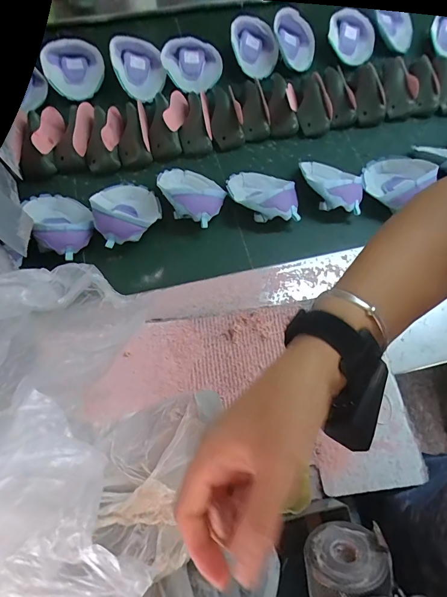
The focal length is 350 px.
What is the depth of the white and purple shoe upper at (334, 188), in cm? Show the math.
Endpoints: (305, 181), (362, 181)
True size ≈ 11.4 cm
Apparent size = 362 - 305 = 57 px
Distance = focal length × true size / apparent size = 350 × 11.4 / 57 = 70.0 cm
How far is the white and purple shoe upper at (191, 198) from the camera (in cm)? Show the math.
Endpoints: (156, 180), (223, 204)
True size ≈ 13.7 cm
Apparent size = √((223 - 156)² + (204 - 180)²) = 71 px
Distance = focal length × true size / apparent size = 350 × 13.7 / 71 = 67.5 cm
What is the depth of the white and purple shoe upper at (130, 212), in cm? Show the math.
Endpoints: (93, 222), (160, 204)
True size ≈ 13.0 cm
Apparent size = √((160 - 93)² + (222 - 204)²) = 69 px
Distance = focal length × true size / apparent size = 350 × 13.0 / 69 = 65.9 cm
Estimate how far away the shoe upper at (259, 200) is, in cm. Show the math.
Endpoints: (228, 194), (296, 194)
True size ≈ 13.4 cm
Apparent size = 296 - 228 = 68 px
Distance = focal length × true size / apparent size = 350 × 13.4 / 68 = 69.0 cm
